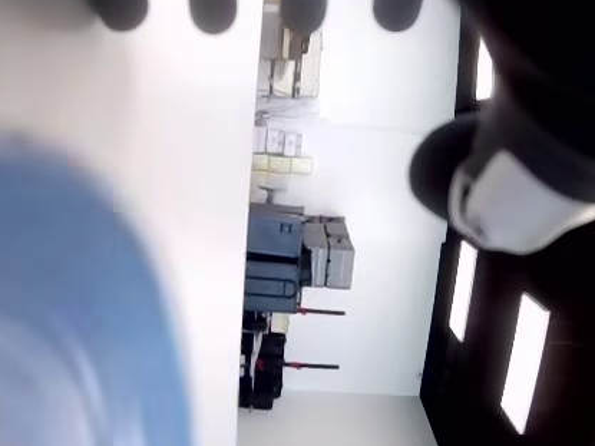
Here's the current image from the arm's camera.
range to the spot at pixel (125,266): 172mm.
direct distance the spot at pixel (125,266)–the spot at pixel (400,48): 4303mm.
the spot at pixel (366,311) distance from lens: 4637mm.
distance between the spot at pixel (354,385) and the spot at pixel (40,175): 4909mm.
spatial distance the spot at pixel (81,340) to the spot at pixel (366,311): 4588mm.
the spot at pixel (40,175) distance to camera: 107mm.
